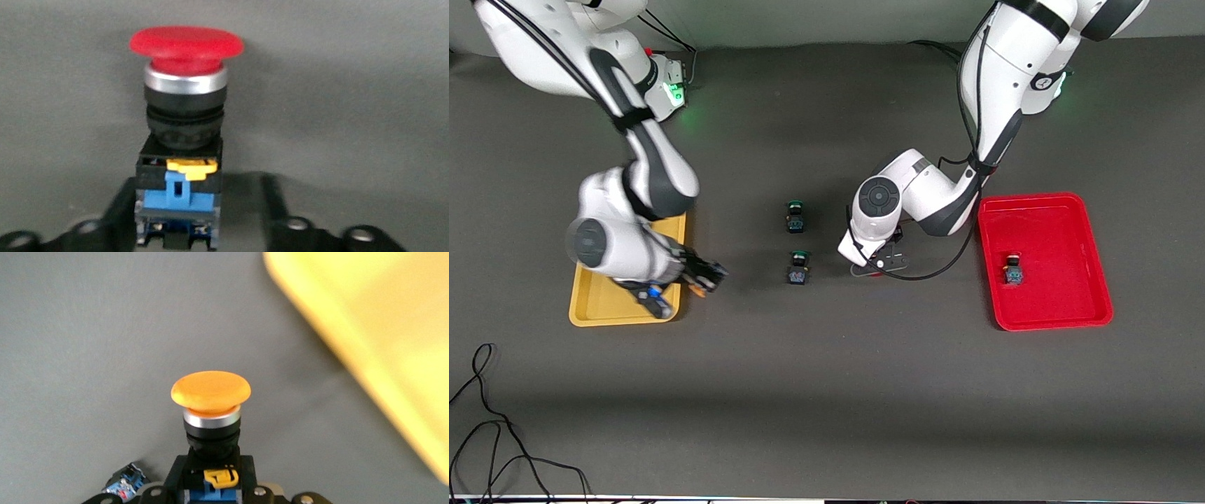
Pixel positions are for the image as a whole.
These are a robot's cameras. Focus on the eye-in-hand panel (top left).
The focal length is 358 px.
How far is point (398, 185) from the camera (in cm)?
16.0
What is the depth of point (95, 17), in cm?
14.2
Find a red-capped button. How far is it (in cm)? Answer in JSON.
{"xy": [188, 49], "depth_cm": 11.6}
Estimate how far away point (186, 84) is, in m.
0.117
